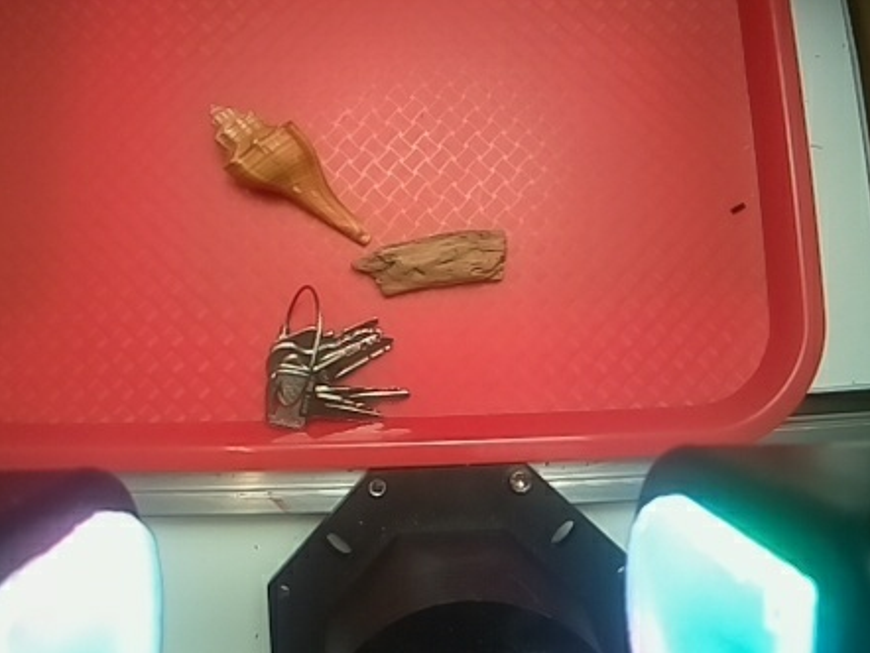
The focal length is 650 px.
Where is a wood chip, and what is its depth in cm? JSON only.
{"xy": [463, 258], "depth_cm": 28.8}
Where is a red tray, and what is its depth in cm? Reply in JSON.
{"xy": [518, 32], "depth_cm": 30.3}
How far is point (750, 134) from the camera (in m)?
0.296
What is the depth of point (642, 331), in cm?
28.8
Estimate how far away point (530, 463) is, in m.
0.271
